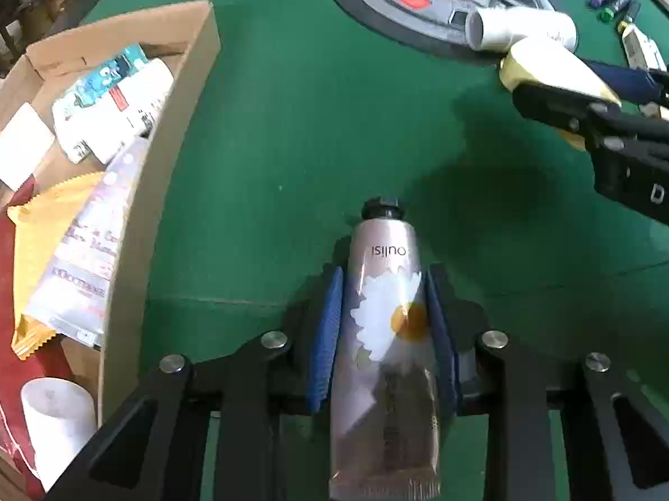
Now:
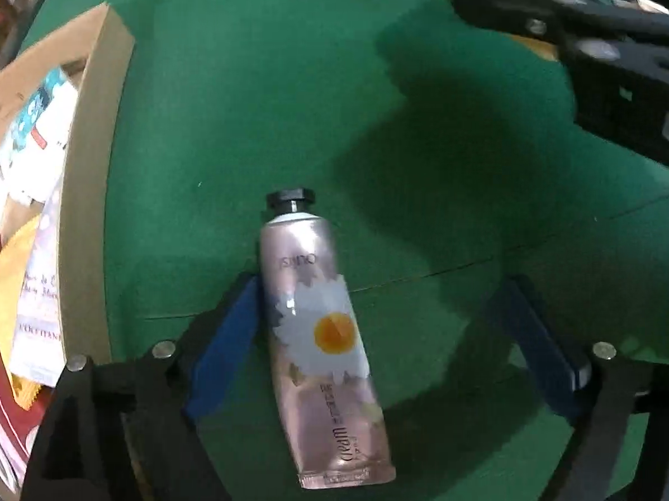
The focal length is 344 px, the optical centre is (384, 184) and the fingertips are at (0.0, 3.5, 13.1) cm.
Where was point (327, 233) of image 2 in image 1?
[414, 239]
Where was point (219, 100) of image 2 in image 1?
[302, 119]
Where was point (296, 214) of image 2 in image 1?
[390, 219]
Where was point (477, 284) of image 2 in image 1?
[515, 312]
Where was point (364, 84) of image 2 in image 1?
[433, 136]
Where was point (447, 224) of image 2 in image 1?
[493, 259]
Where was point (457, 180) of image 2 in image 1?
[504, 225]
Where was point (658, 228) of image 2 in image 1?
[661, 286]
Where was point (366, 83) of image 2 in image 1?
[435, 135]
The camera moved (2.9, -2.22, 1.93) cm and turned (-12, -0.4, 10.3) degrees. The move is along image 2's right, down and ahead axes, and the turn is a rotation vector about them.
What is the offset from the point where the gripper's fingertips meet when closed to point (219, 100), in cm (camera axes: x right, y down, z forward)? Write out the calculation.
Match in image 1: (302, 119)
Lens distortion: too large to triangulate
Estimated depth ≈ 14.6 cm
Right of the camera ≈ -7.8 cm
Down from the camera ≈ -4.0 cm
Offset = (right, down, depth) - fingertips = (-7.8, -4.0, 14.6) - (0.0, 3.5, 13.1) = (-7.8, -7.5, 1.5) cm
Between the fingers? no
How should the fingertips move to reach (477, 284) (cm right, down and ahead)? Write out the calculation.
Match in image 1: (515, 312)
Lens distortion: large, but it mostly cancels out here
With the camera's turn undone = (515, 312) rotated by (12, 0.4, -10.3) degrees = (525, 211)
Parallax in y = 211 - 284 = -73 px
Pixels from centre = 211 - 184 = 27 px
Depth = (focal length × move down - pixels from centre × move ahead) / parallax = (344 × (-2.22) - 27 × 1.93) / (-73) = (-763.68 - 52.11) / (-73) = -815.79 / (-73) = 11.2 cm
Right of the camera ≈ 3.2 cm
Down from the camera ≈ 3.4 cm
Offset = (right, down, depth) - fingertips = (3.2, 3.4, 11.2) - (0.0, 3.5, 13.1) = (3.2, -0.1, -1.9) cm
Between the fingers? maybe
